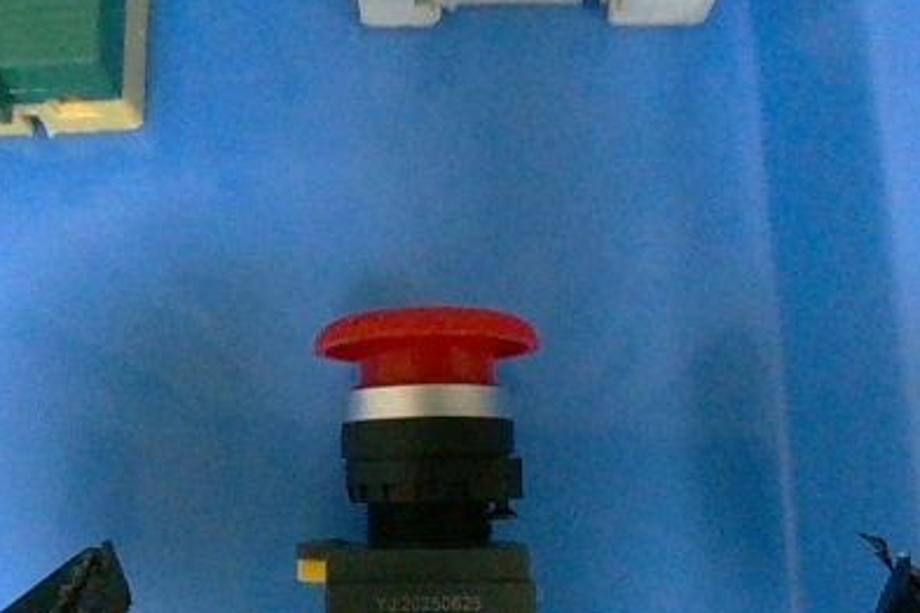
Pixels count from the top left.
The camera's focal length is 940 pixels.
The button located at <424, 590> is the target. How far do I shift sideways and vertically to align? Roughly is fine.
left by 1 centimetre / down by 3 centimetres
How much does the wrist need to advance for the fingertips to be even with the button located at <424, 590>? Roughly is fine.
3 centimetres
